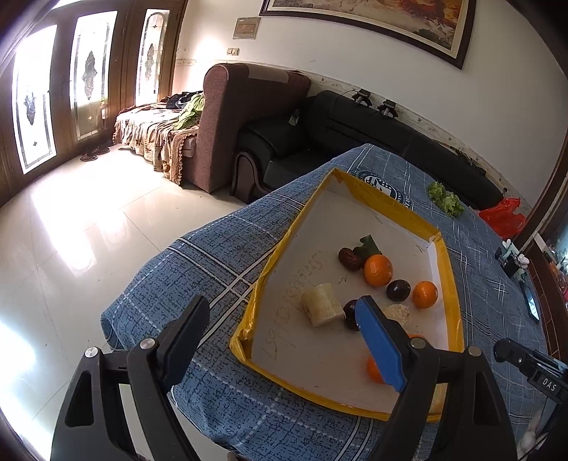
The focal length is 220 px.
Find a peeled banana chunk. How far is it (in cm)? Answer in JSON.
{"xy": [322, 309], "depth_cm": 16.8}
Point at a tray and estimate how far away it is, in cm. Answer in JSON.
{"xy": [451, 284], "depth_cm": 23.2}
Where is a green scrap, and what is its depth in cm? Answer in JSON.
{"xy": [367, 246], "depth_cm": 26.5}
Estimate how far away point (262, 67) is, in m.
1.060
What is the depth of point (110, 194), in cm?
126.2
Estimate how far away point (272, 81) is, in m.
1.168
